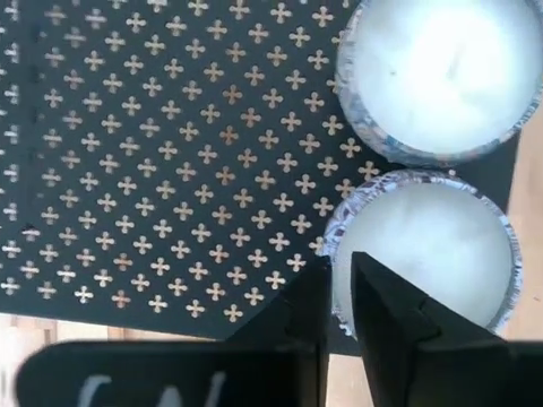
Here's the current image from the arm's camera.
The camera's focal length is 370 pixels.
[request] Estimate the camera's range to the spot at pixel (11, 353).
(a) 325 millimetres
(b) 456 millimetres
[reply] (a) 325 millimetres
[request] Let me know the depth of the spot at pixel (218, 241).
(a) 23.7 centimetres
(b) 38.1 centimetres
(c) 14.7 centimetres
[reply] (c) 14.7 centimetres
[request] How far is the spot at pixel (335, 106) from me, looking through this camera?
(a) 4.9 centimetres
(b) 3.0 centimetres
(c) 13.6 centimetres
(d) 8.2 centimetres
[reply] (c) 13.6 centimetres
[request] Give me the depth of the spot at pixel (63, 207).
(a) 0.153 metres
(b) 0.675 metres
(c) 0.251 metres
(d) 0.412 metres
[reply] (a) 0.153 metres
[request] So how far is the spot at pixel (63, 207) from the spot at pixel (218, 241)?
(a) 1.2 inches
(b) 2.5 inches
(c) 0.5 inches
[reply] (b) 2.5 inches
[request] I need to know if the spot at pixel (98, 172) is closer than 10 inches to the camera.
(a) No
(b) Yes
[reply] (b) Yes
